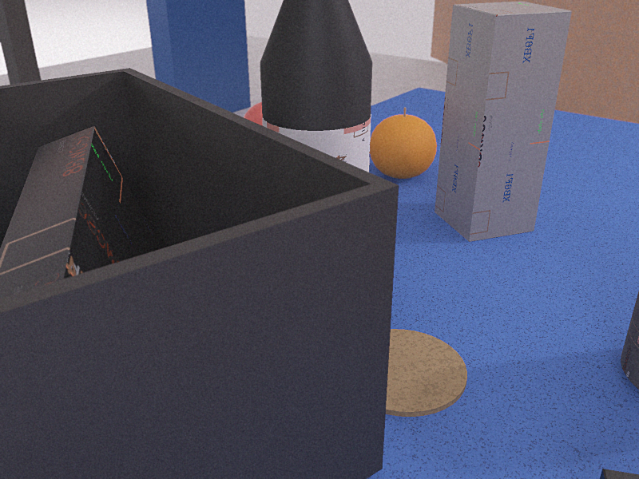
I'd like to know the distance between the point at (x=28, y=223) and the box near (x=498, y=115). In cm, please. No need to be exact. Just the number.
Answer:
39
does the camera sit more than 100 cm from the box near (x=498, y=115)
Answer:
no
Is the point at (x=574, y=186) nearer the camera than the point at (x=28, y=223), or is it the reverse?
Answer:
point at (x=28, y=223)
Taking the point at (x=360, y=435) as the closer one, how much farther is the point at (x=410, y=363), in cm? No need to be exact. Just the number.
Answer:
10
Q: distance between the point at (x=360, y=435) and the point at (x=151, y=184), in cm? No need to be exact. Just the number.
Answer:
27
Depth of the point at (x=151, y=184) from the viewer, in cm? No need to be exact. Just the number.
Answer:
49
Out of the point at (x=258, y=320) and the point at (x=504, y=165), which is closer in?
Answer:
point at (x=258, y=320)
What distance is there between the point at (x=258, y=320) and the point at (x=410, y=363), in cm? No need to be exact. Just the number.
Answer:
20
